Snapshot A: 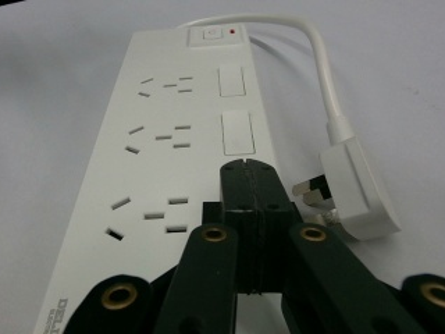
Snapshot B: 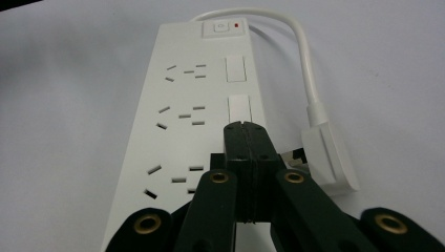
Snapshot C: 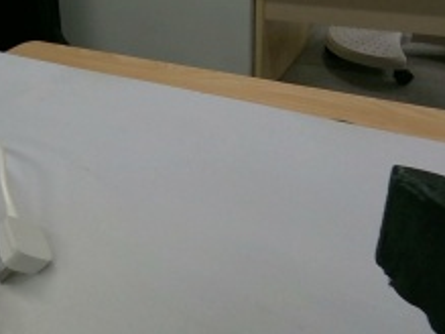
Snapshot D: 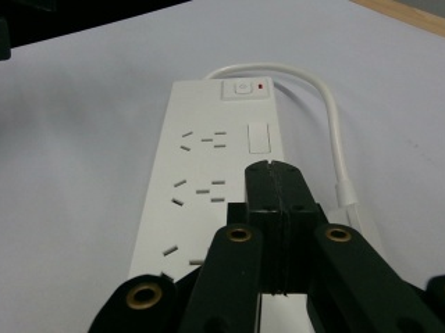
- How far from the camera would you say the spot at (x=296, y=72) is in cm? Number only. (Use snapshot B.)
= 20.0
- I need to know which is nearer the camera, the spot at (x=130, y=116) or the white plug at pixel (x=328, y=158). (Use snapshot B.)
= white plug at pixel (x=328, y=158)
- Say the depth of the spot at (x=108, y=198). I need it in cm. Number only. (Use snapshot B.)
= 14.1
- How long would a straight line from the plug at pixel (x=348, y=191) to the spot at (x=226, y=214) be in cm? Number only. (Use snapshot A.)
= 5.5
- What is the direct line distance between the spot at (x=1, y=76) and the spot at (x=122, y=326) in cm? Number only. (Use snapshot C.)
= 44.5
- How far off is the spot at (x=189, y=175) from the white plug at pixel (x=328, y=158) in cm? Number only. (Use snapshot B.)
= 7.0
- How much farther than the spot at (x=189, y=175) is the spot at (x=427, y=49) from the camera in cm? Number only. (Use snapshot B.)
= 8.5
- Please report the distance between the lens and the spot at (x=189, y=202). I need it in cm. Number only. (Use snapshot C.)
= 35.7
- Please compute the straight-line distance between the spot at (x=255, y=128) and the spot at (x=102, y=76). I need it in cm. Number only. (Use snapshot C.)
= 22.8
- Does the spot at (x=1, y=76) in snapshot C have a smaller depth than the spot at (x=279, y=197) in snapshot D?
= No.
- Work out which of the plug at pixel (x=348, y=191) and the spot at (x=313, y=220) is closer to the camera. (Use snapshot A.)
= plug at pixel (x=348, y=191)
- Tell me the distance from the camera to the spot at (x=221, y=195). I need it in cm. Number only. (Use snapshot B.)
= 6.4
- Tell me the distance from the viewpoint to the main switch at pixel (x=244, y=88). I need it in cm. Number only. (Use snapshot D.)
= 23.9
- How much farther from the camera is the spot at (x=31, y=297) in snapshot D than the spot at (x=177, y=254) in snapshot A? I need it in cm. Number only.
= 6.8
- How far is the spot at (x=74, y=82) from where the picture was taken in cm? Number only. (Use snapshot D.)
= 31.9
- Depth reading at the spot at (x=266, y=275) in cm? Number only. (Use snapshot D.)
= 7.8
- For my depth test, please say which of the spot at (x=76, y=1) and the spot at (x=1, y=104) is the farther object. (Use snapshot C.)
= spot at (x=76, y=1)
